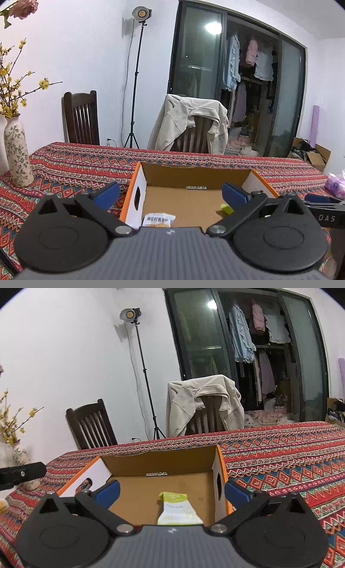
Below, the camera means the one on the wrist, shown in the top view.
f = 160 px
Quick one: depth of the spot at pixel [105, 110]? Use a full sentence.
The spot at pixel [105, 110] appears at a camera distance of 130 cm.

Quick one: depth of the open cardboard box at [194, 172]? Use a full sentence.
The open cardboard box at [194, 172] appears at a camera distance of 42 cm.

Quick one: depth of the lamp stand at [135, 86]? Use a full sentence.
The lamp stand at [135, 86] appears at a camera distance of 166 cm.

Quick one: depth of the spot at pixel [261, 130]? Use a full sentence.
The spot at pixel [261, 130] appears at a camera distance of 345 cm.

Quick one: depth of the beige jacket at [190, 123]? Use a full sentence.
The beige jacket at [190, 123] appears at a camera distance of 119 cm.

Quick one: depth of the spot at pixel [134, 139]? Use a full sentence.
The spot at pixel [134, 139] appears at a camera distance of 186 cm.

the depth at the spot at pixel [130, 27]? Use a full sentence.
The estimated depth of the spot at pixel [130, 27] from the camera is 142 cm.

